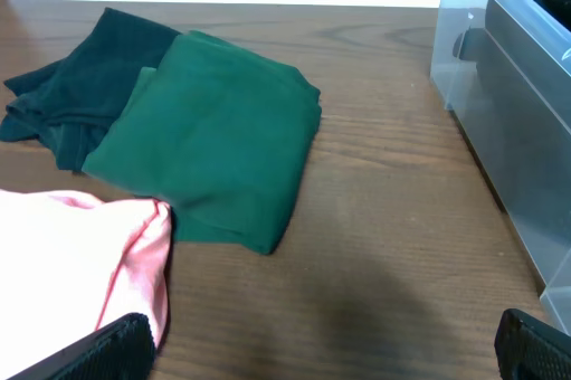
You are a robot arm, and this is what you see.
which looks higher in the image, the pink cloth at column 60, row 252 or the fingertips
The pink cloth at column 60, row 252.
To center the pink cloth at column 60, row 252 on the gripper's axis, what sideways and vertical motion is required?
Left: 142 mm, down: 41 mm.
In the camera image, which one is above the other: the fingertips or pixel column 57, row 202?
Pixel column 57, row 202.
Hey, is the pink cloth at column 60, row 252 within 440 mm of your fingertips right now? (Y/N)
Y.
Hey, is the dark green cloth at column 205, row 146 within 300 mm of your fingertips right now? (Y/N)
Y.
